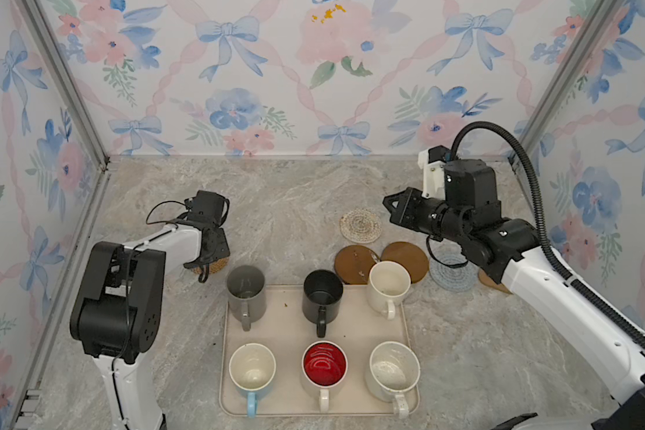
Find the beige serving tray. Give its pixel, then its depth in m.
(358, 328), 0.918 m
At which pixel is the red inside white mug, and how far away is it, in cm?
(325, 363), 85.4 cm
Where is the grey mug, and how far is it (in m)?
(245, 284), 0.883 m
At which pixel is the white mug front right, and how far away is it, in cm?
(393, 367), 85.3 cm
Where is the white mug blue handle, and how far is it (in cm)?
(252, 367), 84.4 cm
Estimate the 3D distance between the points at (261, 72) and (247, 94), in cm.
7.3
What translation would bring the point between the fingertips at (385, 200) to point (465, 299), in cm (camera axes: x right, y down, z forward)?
21.2, 21.8, 15.1
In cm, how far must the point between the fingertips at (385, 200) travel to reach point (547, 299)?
34.4
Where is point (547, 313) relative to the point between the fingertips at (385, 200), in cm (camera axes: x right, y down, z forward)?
12.5, 13.6, -29.3
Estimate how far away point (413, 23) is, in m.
0.964
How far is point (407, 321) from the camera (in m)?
0.919
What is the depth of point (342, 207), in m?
1.131
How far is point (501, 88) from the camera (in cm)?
109.1
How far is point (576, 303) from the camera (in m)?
0.486
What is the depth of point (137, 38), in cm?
99.0
